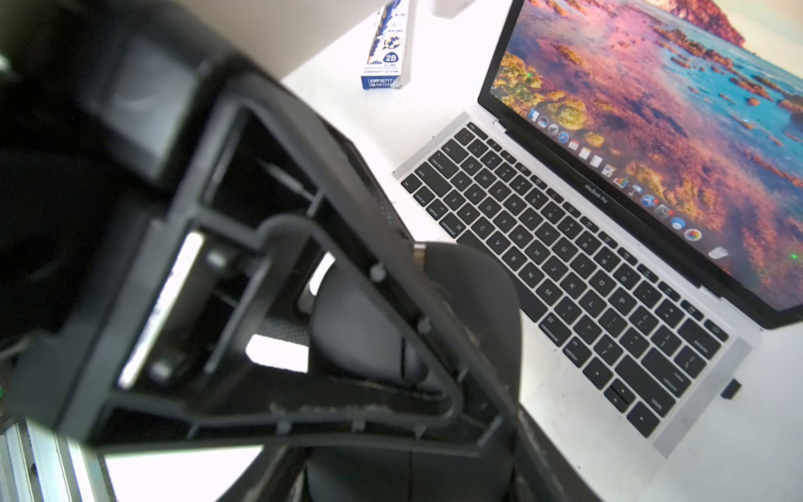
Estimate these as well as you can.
Straight-line range from the fingertips to the laptop at <617, 168>: 25.6 cm.
